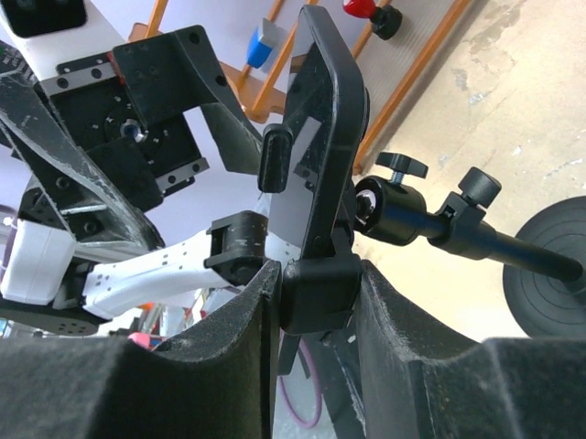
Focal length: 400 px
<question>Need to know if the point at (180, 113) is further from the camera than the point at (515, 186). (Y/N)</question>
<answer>N</answer>
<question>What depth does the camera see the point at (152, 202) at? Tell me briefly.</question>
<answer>The point at (152, 202) sits about 0.275 m away.</answer>
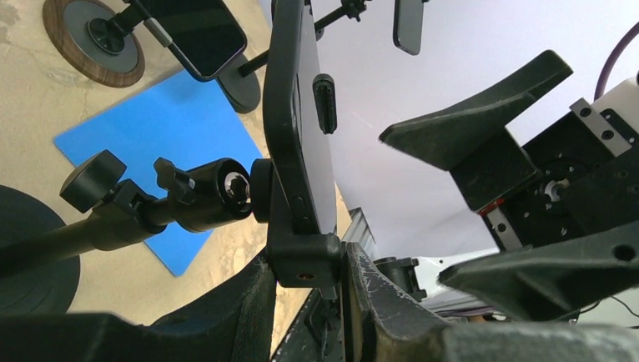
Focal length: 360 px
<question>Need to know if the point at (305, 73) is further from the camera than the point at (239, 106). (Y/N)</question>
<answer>N</answer>
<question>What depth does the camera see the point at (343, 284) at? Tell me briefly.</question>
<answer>The point at (343, 284) sits about 0.131 m away.</answer>
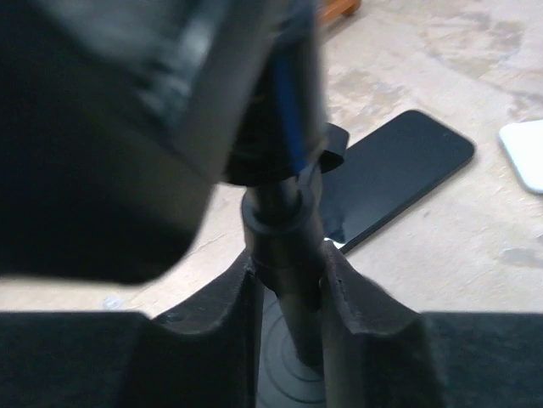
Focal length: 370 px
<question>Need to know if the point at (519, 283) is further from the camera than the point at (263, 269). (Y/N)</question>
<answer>Y</answer>
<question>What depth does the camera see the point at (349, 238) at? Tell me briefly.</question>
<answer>The point at (349, 238) sits about 0.245 m away.</answer>
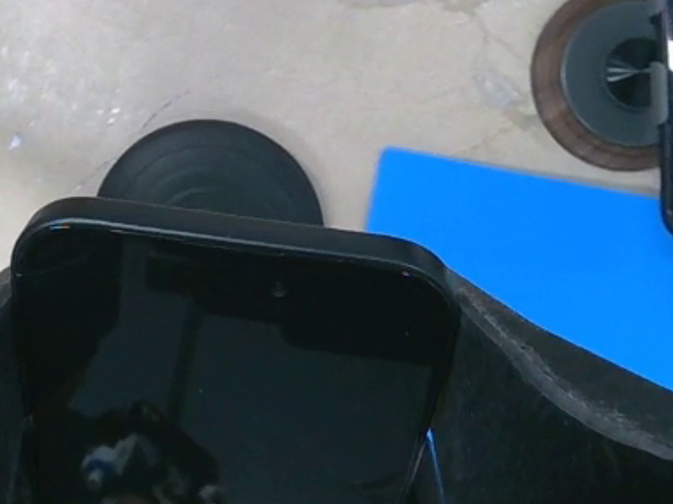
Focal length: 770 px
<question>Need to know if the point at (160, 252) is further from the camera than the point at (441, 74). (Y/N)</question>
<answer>N</answer>
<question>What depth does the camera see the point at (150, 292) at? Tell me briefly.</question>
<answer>The point at (150, 292) sits about 0.120 m away.</answer>
